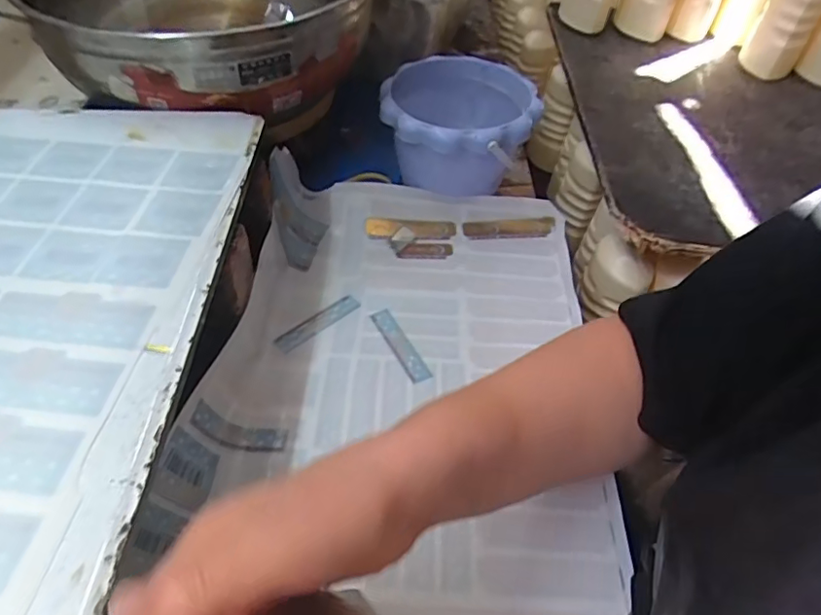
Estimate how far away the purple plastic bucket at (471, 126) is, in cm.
59.6
